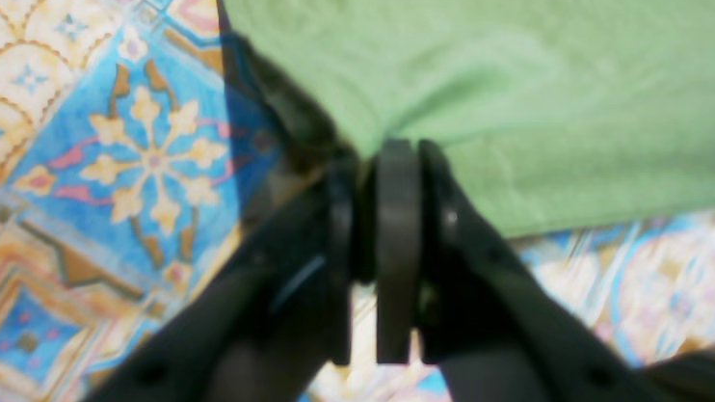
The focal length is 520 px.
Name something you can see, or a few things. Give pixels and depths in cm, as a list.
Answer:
- green fabric (608, 20): 24.7 cm

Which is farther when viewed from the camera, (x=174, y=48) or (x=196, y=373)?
(x=174, y=48)

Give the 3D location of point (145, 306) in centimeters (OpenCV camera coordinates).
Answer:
(-9.2, 4.6, 23.3)

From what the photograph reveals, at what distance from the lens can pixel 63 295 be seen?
9.02 inches

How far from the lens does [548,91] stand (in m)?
0.238

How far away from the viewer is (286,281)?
83 millimetres

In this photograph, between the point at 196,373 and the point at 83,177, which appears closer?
the point at 196,373

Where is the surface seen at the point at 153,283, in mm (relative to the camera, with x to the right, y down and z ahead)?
(-89, 36, 234)

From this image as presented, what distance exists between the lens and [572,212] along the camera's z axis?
237 mm

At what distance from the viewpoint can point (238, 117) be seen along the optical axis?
0.244 meters

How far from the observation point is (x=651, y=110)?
0.243 metres

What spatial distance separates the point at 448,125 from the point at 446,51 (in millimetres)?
34

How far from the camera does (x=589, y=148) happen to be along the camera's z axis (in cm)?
23.7

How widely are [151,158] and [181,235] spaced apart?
37 millimetres

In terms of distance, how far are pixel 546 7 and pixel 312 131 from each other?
12.5 cm

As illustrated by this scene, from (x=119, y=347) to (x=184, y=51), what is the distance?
134mm

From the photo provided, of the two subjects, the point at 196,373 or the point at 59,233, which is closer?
the point at 196,373

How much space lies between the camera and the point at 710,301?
27.0 cm
